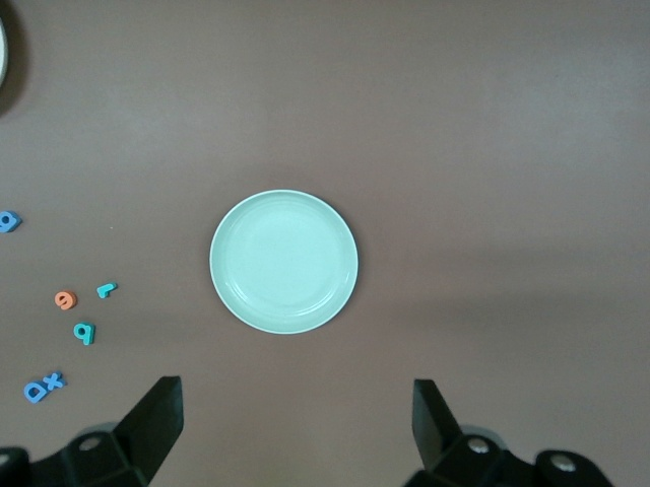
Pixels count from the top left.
Would you mind estimating how wide the blue plate @ (282, 251) is? Reply in plain English.
About 7.8 inches.

